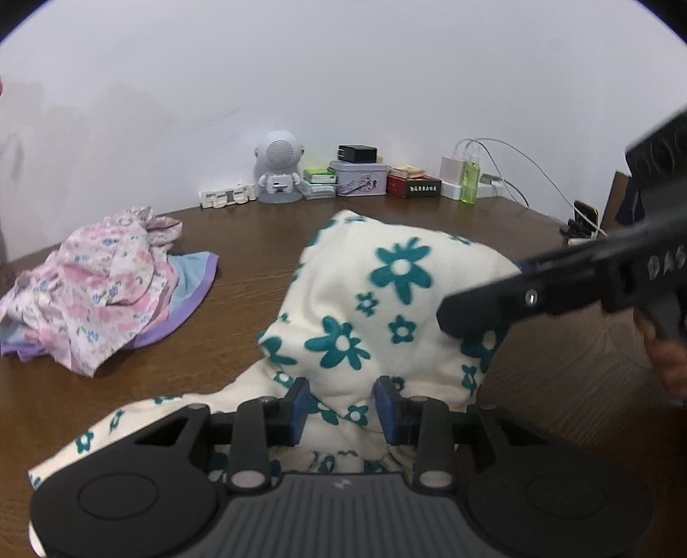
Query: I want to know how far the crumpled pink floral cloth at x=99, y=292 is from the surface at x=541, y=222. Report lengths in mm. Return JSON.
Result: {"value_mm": 720}
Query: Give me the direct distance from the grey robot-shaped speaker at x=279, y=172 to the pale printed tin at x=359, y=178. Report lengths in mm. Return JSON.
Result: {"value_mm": 151}
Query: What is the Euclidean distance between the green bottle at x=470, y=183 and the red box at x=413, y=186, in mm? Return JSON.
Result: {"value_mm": 129}
